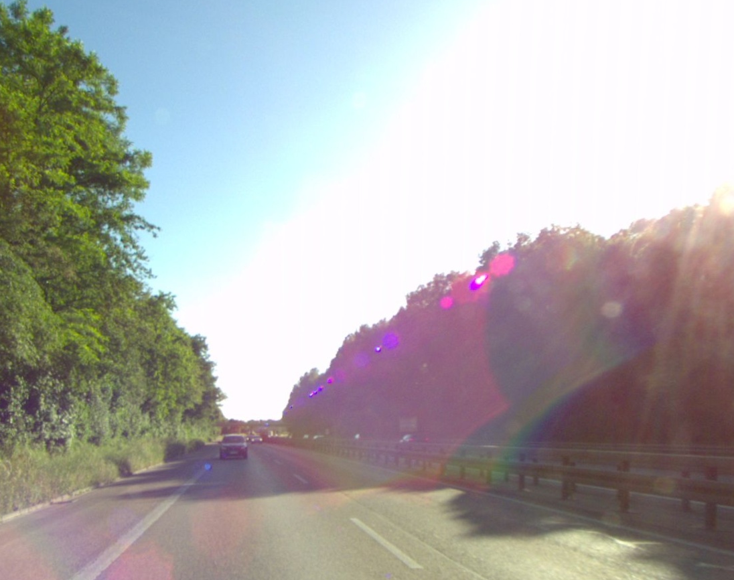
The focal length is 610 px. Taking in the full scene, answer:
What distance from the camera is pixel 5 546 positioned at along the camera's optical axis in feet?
26.1

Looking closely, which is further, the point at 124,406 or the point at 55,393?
the point at 124,406

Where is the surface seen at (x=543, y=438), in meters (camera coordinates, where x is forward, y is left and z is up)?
(50.22, -13.46, -11.88)

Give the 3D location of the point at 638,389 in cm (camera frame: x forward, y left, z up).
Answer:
(3911, -1543, -621)

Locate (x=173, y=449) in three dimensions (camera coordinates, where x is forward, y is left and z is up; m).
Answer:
(37.91, 12.92, -10.34)

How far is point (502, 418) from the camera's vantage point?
5633cm

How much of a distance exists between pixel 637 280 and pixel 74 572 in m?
47.6

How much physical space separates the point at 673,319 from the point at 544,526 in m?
32.5

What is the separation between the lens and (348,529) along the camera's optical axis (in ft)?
31.5

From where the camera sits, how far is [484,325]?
163ft

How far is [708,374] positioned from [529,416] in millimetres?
19090

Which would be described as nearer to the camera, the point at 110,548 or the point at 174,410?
the point at 110,548

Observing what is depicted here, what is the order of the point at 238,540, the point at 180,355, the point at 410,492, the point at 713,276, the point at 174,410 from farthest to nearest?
the point at 174,410, the point at 180,355, the point at 713,276, the point at 410,492, the point at 238,540

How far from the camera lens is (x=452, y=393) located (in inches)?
2737

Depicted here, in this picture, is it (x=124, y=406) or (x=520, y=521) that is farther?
(x=124, y=406)

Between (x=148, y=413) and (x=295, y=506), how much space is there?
41325mm

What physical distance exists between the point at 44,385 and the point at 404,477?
1456 cm

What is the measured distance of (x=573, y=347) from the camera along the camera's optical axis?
45.1 metres

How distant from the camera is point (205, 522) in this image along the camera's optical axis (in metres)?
10.4

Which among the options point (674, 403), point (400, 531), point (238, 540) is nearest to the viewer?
point (238, 540)

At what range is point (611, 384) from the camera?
3936 cm

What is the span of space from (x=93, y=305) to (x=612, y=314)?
3206cm

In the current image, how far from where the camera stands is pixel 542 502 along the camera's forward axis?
13105 millimetres
